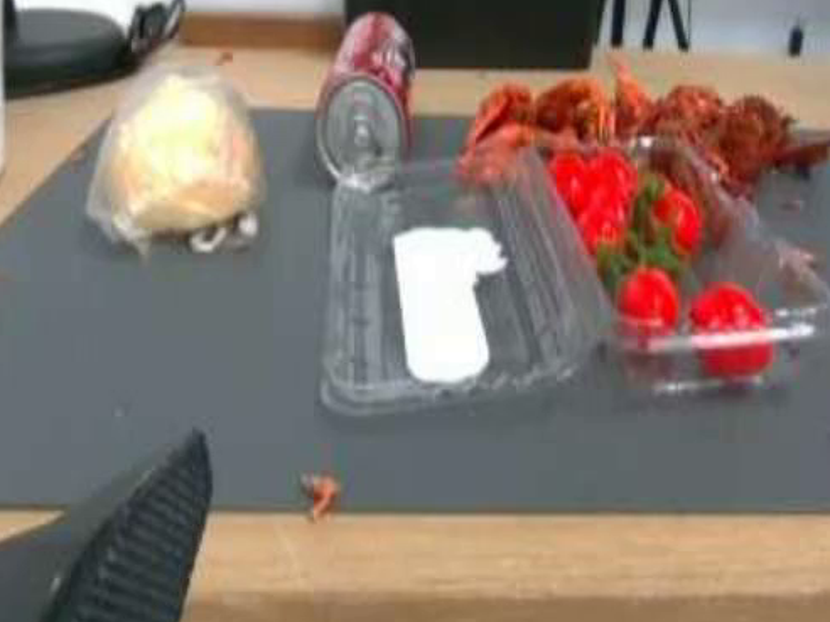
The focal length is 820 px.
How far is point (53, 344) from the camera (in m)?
0.342
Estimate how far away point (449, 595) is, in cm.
24.8
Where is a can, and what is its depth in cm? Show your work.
Position in the image: (366, 90)
Opposite edges: (321, 93), (408, 99)
Size in the image = √((408 - 321)² + (99 - 93)²) = 87 px
Real size ≈ 5.1 cm
Depth = focal length × real size / size in the image = 820 × 5.1 / 87 = 48.1 cm
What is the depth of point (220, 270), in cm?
40.2
